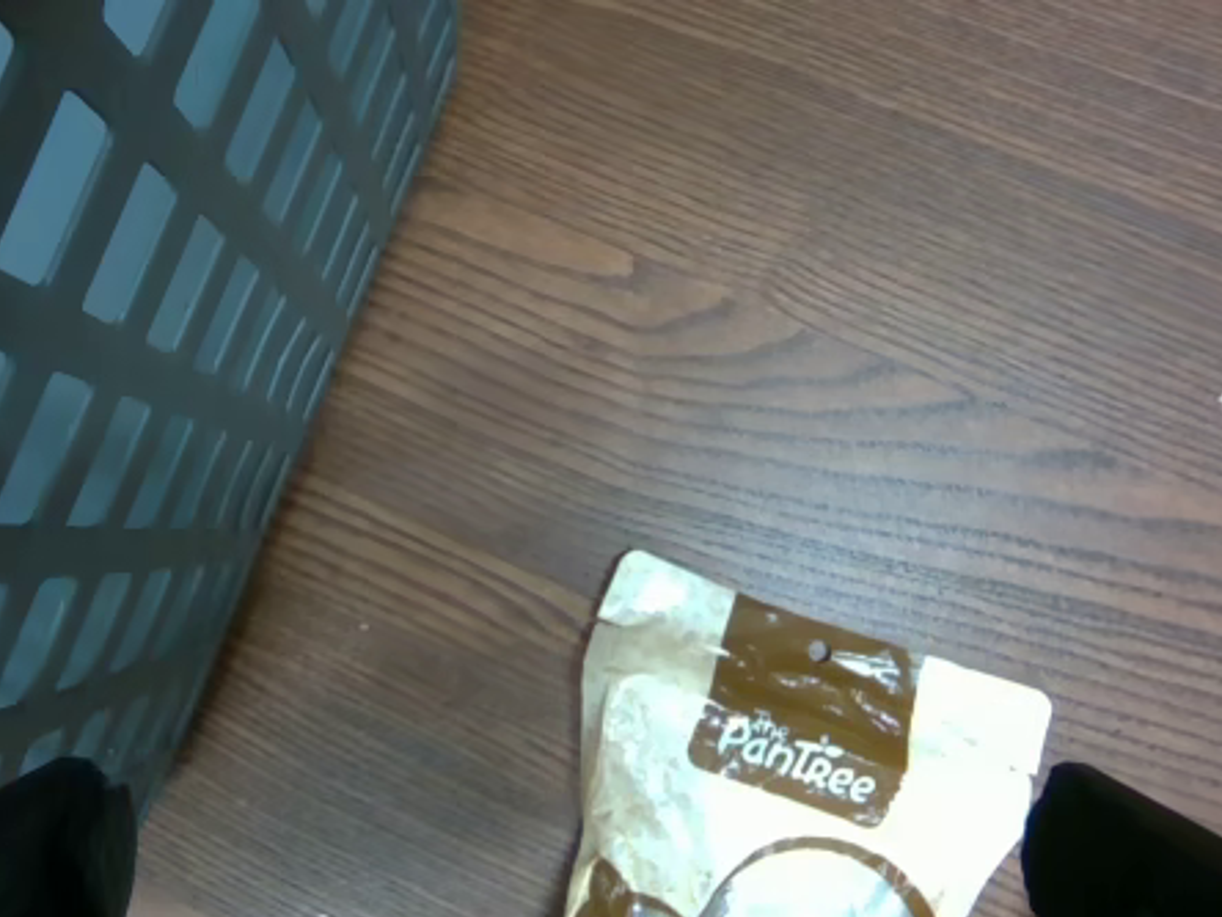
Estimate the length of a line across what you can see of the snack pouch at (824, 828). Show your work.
Physical size ≈ 14.2 cm
Edge pixels: (582, 768), (990, 870)
Apparent size = sqrt((990 - 582)^2 + (870 - 768)^2) = 421 px
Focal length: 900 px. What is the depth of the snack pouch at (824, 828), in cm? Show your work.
Distance = focal length * physical size / apparent size = 900 * 14.2 / 421 = 30.4 cm
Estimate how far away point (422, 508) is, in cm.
32.9
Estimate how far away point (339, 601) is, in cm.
32.9
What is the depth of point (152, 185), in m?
0.160
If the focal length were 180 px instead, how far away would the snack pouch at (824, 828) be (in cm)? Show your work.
Distance = focal length * physical size / apparent size = 180 * 14.2 / 421 = 6.1 cm
